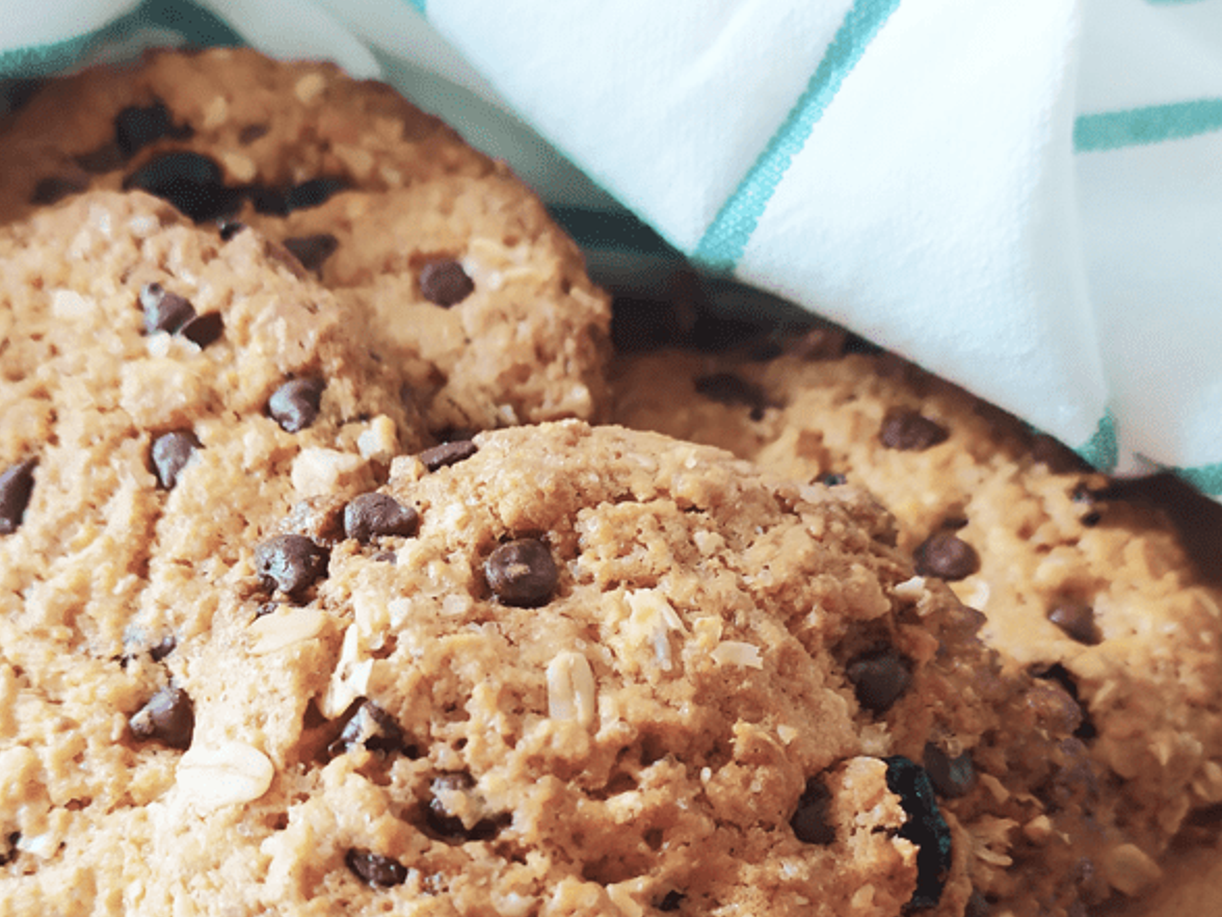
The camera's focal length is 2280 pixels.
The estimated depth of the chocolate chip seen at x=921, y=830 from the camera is 19 centimetres.
